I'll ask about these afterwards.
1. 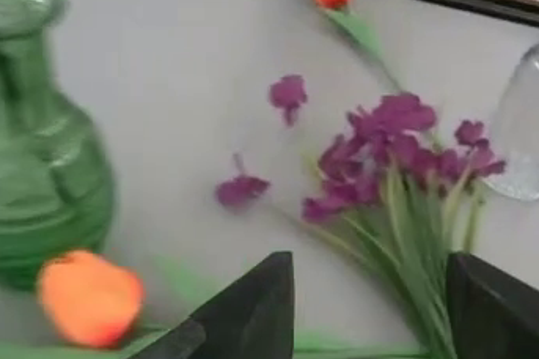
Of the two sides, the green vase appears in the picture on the left.
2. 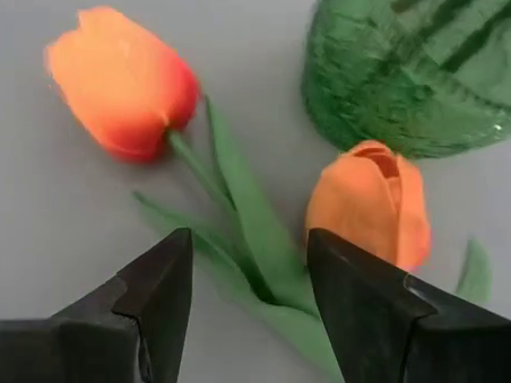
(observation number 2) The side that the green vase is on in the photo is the right.
